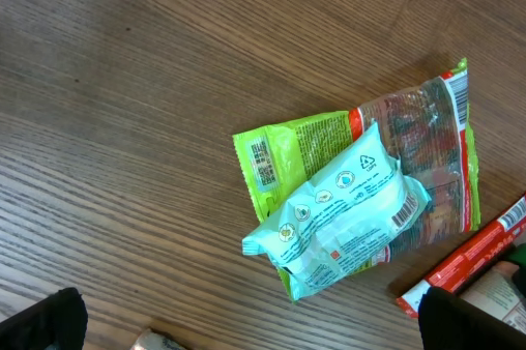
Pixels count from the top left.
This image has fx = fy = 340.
How far is it from the fingertips to the barcode seen at (517, 212) (centimetres)? Round it. 31
In this image, how far are the gripper's fingertips from the red-and-white packet seen at (477, 252) (centimetres)? Round it. 28
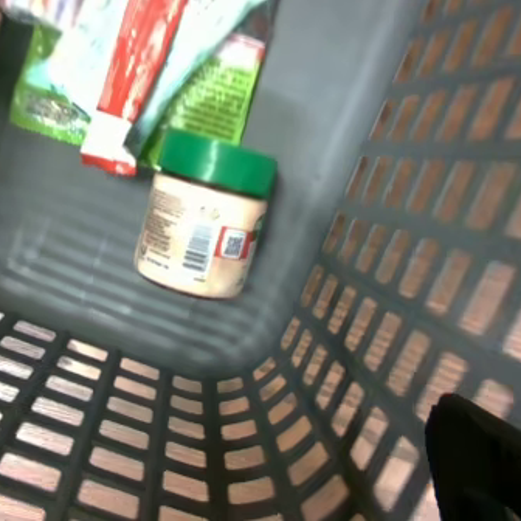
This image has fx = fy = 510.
How far is it from the fingertips to the barcode seen at (199, 247) (centimetres)? Round it. 17
In this image, how far are the gripper's fingertips from the green packet seen at (210, 107) (centimetres)? Round it. 24
